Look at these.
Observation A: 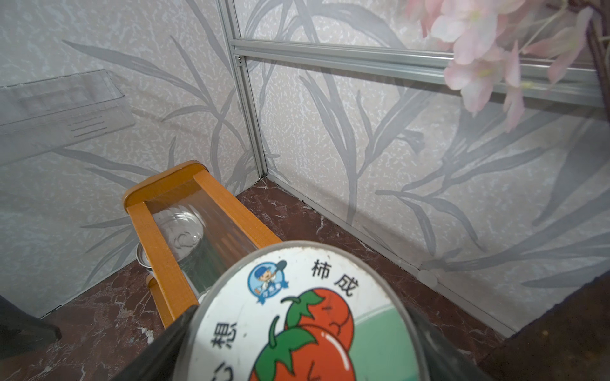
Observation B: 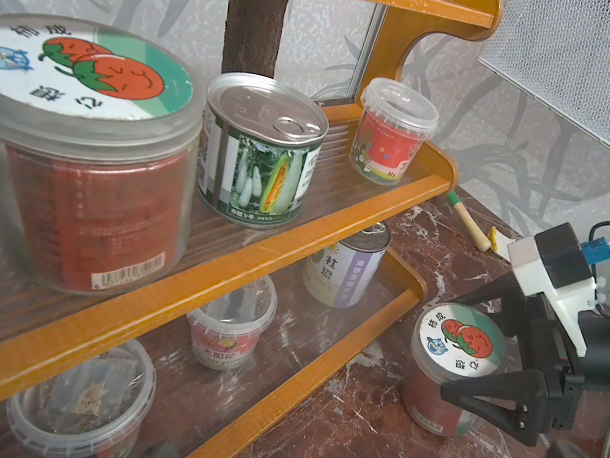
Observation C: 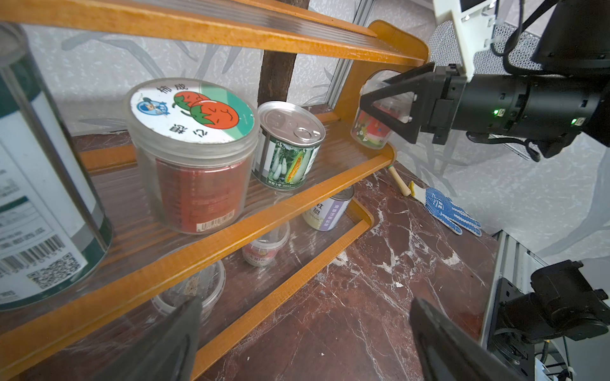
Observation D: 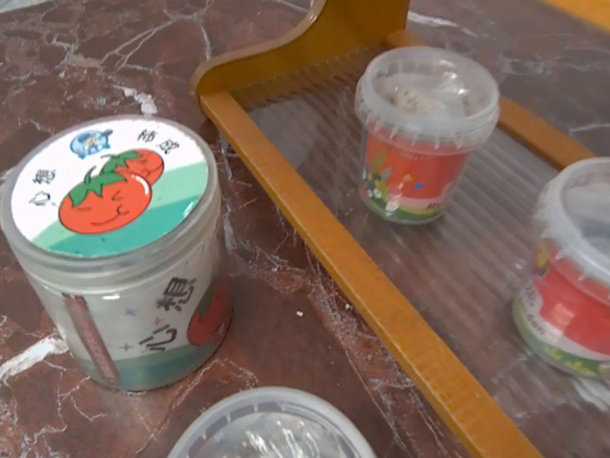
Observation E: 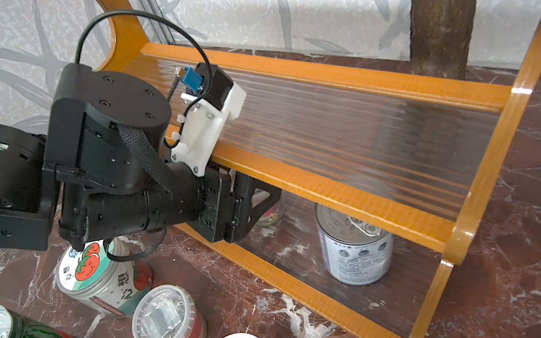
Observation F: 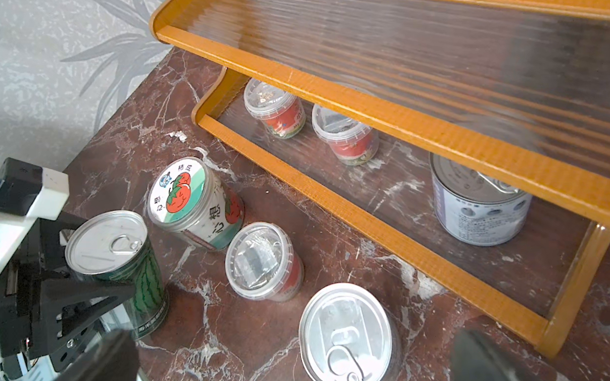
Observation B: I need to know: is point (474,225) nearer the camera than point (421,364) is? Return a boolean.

False

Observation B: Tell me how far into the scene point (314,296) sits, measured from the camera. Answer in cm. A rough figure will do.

43 cm.

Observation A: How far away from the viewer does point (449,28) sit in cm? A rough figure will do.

13 cm.

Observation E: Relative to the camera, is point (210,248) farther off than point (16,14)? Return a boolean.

False

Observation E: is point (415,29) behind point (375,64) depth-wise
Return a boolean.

False

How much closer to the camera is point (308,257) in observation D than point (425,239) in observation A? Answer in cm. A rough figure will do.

18 cm.

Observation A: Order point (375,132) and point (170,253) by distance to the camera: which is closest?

Point (170,253).

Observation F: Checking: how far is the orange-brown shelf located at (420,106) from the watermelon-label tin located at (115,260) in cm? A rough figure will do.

30 cm.

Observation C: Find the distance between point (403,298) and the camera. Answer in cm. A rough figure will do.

38 cm.

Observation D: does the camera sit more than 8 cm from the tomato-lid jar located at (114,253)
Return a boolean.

True

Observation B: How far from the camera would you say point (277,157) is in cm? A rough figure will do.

22 cm.

